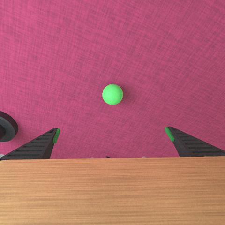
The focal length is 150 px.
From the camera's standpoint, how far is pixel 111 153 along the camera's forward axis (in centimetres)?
43.3

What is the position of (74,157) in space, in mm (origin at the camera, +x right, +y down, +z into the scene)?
(-114, 134, 440)

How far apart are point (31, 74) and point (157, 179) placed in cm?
31.5

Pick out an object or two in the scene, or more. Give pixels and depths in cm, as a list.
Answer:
- ball (112, 94): 28.7 cm

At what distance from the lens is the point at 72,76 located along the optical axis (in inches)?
12.07

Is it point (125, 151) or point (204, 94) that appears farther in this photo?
point (125, 151)

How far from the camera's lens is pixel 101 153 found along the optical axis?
43.4 centimetres

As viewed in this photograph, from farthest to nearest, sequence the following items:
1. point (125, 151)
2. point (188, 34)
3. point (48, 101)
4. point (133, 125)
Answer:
1. point (125, 151)
2. point (133, 125)
3. point (48, 101)
4. point (188, 34)

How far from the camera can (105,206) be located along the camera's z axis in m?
0.07

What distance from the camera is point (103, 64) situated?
0.969 feet

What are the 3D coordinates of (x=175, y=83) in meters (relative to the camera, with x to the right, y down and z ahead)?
(0.133, -0.061, 0.323)

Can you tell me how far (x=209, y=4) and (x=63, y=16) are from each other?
242mm

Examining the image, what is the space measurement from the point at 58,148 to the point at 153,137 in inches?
10.61

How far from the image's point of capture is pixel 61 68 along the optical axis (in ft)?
0.97

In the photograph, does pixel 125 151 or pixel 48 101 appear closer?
pixel 48 101

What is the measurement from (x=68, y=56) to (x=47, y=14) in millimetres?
74

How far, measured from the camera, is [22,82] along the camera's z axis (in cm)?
30.9

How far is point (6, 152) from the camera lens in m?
0.42
